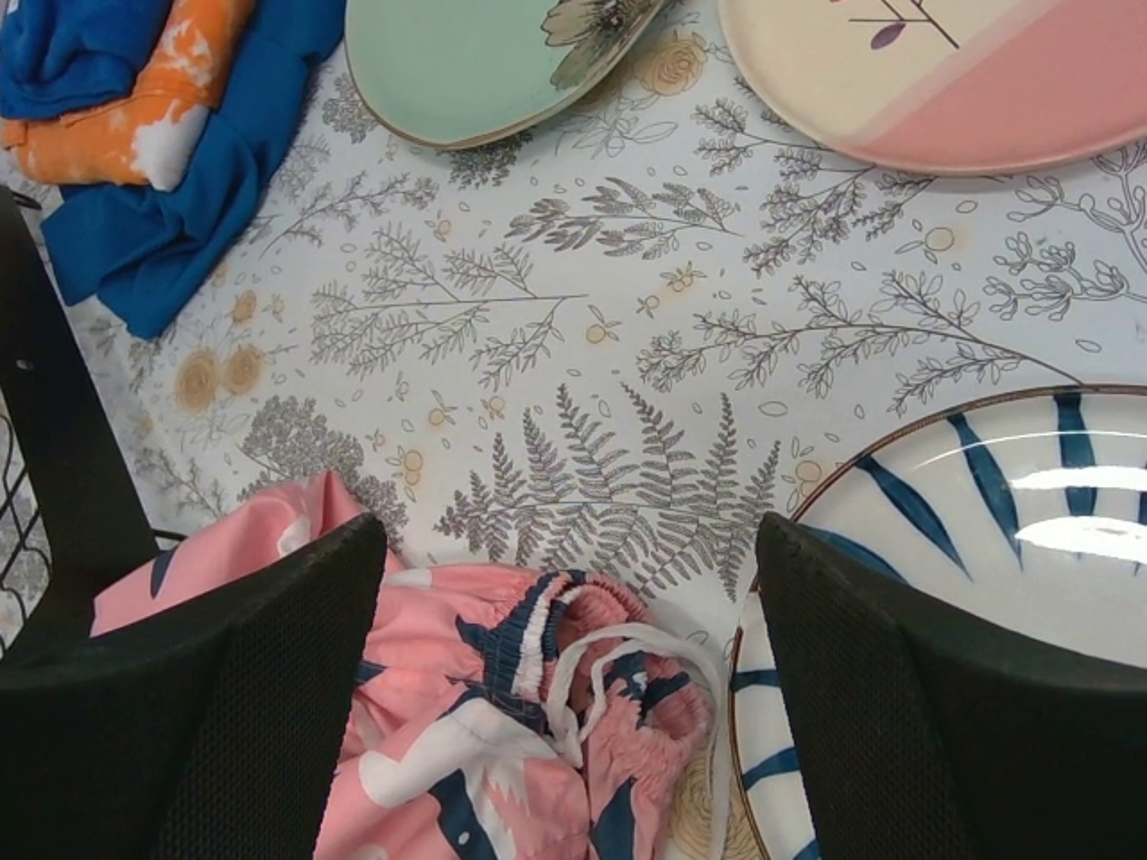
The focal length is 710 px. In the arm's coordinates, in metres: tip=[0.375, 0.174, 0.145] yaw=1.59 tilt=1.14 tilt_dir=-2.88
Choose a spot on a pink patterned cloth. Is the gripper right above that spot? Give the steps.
Pink patterned cloth: pixel (452, 765)
Where the gripper would land: (730, 554)
Error right in the picture ≈ -0.070 m
Error up in the picture ≈ -0.067 m
Picture right, in the arm's axes = (cos(yaw), sin(yaw)) = (cos(1.59), sin(1.59)) = (-0.019, 1.000)
Picture up, in the arm's axes = (-sin(yaw), cos(yaw)) = (-1.000, -0.019)
Move = error right × picture right + error up × picture up = -0.070 × (-0.019, 1.000) + (-0.067) × (-1.000, -0.019) = (0.068, -0.069) m
Target = tip + move = (0.375, 0.174) + (0.068, -0.069) = (0.443, 0.105) m
Length of the move = √(0.068² + (-0.069)²) = 0.097 m
Lined up (within 0.02 m)? 0.097 ≥ 0.02, so no
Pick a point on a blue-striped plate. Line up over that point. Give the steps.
Blue-striped plate: pixel (1006, 502)
Where the gripper would land: (730, 554)
Error right in the picture ≈ 0.089 m
Error up in the picture ≈ 0.013 m
Picture right, in the arm's axes = (cos(yaw), sin(yaw)) = (cos(1.59), sin(1.59)) = (-0.019, 1.000)
Picture up, in the arm's axes = (-sin(yaw), cos(yaw)) = (-1.000, -0.019)
Move = error right × picture right + error up × picture up = 0.089 × (-0.019, 1.000) + 0.013 × (-1.000, -0.019) = (-0.015, 0.089) m
Target = tip + move = (0.375, 0.174) + (-0.015, 0.089) = (0.360, 0.263) m
Length of the move = √((-0.015)² + 0.089²) = 0.090 m
Lined up to begin with (within 0.02 m)? 0.090 ≥ 0.02, so no
